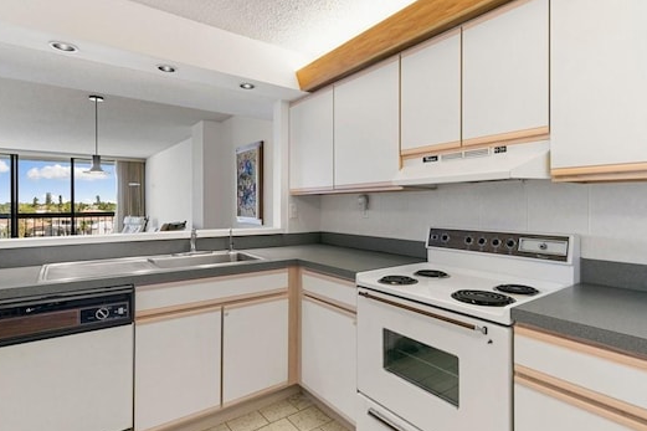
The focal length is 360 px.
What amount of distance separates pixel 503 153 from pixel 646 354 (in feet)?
2.76

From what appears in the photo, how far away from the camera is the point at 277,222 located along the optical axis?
286cm

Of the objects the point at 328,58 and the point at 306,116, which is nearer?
the point at 328,58

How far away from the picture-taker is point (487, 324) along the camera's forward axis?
119 centimetres

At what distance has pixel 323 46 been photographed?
2388 millimetres

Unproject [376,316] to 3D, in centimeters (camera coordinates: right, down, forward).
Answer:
(24, 45, 162)

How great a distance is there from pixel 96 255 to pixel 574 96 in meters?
2.47

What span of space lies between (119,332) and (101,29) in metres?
1.49

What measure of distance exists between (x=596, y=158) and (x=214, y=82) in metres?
2.16

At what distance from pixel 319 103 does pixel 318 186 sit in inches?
23.2

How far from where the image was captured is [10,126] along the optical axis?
5.51 m

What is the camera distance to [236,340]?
2029mm

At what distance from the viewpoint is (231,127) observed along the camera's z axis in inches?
195

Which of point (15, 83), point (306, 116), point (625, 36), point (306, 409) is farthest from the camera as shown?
point (15, 83)

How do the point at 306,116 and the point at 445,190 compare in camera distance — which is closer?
the point at 445,190

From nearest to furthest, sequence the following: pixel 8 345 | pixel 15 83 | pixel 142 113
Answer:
pixel 8 345 < pixel 15 83 < pixel 142 113

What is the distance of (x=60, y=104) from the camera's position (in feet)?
14.7

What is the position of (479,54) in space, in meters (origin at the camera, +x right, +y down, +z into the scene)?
(0.68, -0.70, 1.51)

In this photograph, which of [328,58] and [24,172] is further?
[24,172]

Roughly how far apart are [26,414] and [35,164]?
8.47m

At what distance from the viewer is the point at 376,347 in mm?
1632

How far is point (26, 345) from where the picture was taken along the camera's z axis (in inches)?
59.7

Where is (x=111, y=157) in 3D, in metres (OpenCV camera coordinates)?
(-5.11, -1.42, 8.81)
